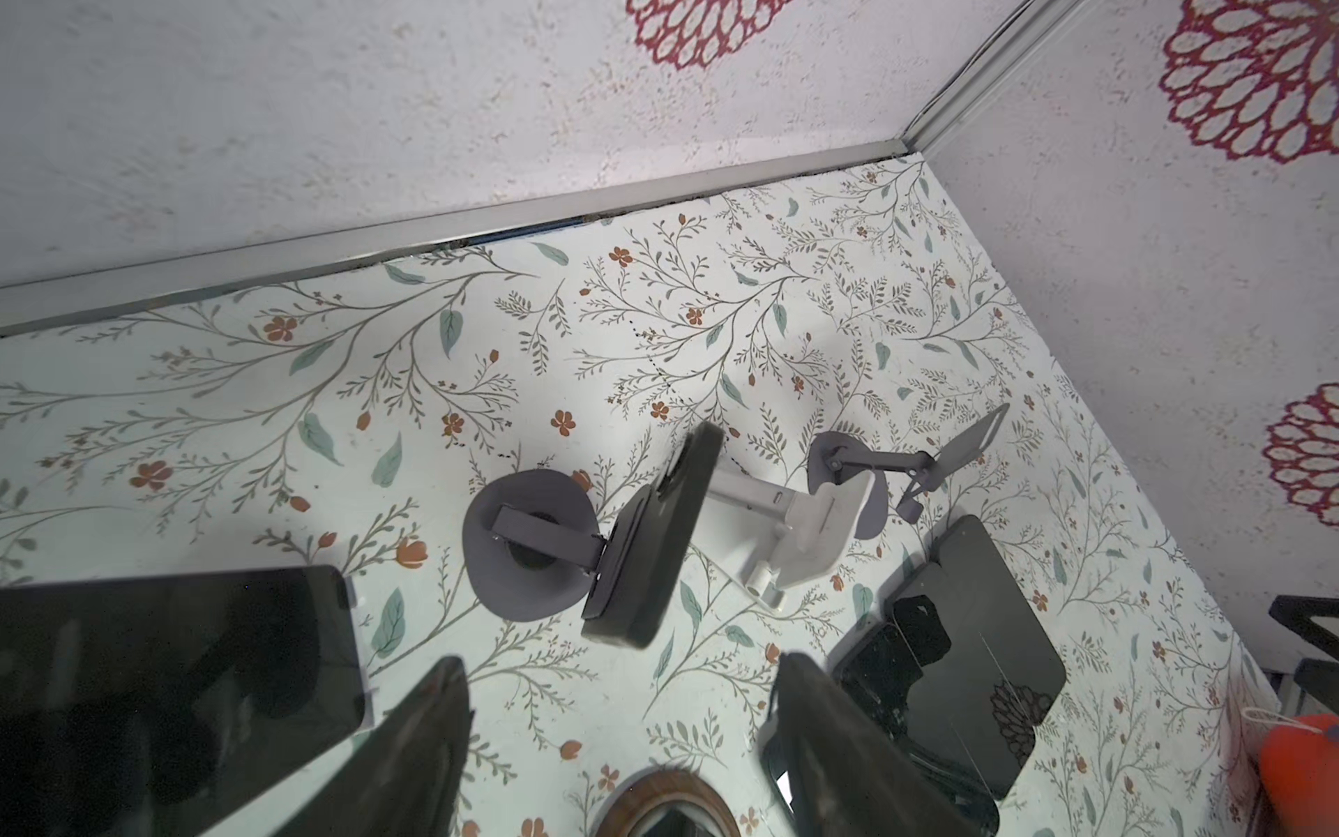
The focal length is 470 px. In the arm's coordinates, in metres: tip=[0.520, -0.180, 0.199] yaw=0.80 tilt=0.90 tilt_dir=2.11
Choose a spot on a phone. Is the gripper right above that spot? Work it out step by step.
Phone: at (681, 508)
Where the gripper would land: (517, 644)
Error right in the picture ≈ 0.026 m
Error up in the picture ≈ 0.041 m
Picture right, in the arm's axes = (cos(yaw), sin(yaw)) = (cos(0.80), sin(0.80)) = (0.697, 0.717)
Picture up, in the arm's axes = (-sin(yaw), cos(yaw)) = (-0.717, 0.697)
Move = error right × picture right + error up × picture up = 0.026 × (0.697, 0.717) + 0.041 × (-0.717, 0.697) = (-0.011, 0.047) m
New position = tip + move = (0.520, -0.180) + (-0.011, 0.047) = (0.509, -0.133) m
Length of the move = √((-0.011)² + 0.047²) = 0.048 m
Lined up (within 0.02 m)? 0.048 ≥ 0.02, so no
